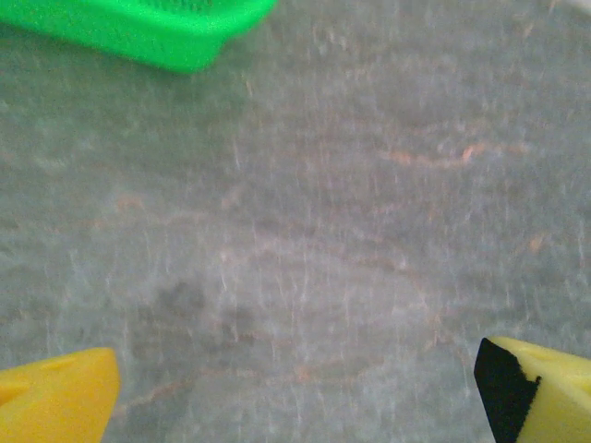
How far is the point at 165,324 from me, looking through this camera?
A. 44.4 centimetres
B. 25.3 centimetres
B

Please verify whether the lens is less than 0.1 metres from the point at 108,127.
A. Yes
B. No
B

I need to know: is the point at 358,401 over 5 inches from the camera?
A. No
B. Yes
B

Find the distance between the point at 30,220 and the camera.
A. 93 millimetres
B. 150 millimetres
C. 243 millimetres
C

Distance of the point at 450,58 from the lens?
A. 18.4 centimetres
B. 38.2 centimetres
B

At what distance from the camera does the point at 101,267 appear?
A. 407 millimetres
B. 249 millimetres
B

